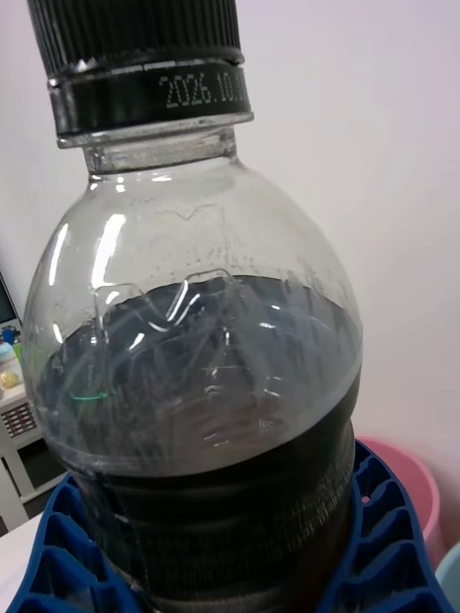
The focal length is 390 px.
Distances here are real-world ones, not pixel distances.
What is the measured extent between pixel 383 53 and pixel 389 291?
166mm

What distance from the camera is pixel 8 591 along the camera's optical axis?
61.8 centimetres

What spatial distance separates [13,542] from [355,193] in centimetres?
87.8

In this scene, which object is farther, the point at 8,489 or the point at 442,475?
the point at 8,489

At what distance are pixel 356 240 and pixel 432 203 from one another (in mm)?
67

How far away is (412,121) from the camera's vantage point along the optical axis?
257 mm

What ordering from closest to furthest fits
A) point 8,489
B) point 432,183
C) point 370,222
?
point 432,183 → point 370,222 → point 8,489

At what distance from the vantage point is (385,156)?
278 mm

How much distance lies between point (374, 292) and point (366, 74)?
16.0 centimetres

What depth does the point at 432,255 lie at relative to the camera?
0.277m

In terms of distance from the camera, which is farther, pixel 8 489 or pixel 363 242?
pixel 8 489

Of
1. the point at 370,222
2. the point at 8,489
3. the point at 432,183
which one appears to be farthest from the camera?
the point at 8,489

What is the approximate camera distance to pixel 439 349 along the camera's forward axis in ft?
0.975

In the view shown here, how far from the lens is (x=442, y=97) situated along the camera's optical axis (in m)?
0.240

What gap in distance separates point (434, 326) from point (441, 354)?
0.075 feet

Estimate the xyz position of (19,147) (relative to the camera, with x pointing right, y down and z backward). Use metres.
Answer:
(-0.462, -0.348, -0.843)

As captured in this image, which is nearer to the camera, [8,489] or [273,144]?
[273,144]

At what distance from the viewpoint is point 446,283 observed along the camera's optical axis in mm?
277

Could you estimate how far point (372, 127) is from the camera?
278mm

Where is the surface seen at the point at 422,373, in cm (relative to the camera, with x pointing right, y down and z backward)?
(15.7, 5.4, -31.6)

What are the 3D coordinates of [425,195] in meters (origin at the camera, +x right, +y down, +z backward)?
(0.134, -0.076, -0.267)

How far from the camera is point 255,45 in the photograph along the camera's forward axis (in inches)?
12.84

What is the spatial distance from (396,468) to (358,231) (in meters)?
0.207
